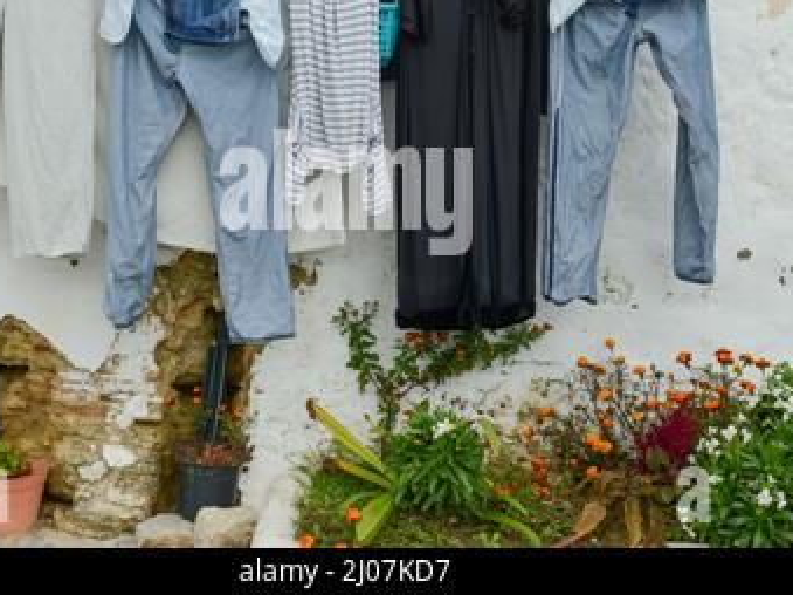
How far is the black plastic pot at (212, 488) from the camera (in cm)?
444.5
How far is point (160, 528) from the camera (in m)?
4.307
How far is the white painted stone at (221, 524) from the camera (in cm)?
422.7
